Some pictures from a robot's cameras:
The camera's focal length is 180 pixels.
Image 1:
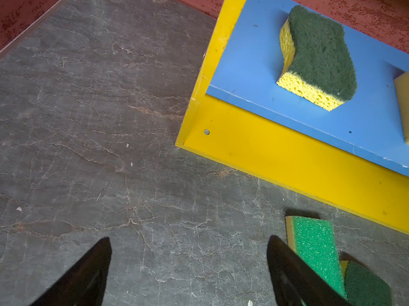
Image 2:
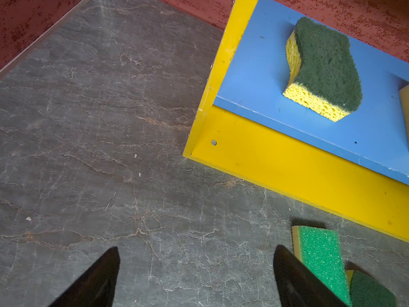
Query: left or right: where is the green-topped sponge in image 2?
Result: Right.
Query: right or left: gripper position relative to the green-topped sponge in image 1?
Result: Left.
